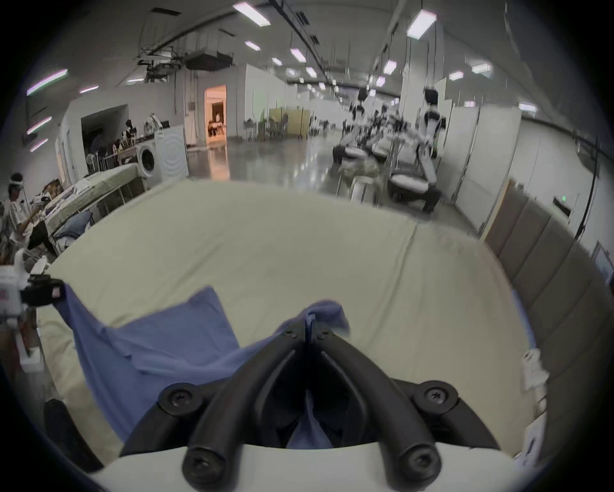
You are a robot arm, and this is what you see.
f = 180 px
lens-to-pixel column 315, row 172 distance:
116.1 inches
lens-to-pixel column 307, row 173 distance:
113.6 inches
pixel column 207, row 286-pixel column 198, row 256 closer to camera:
pixel column 207, row 286
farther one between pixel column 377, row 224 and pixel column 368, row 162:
pixel column 368, row 162
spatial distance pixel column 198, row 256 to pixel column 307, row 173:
108.5 inches
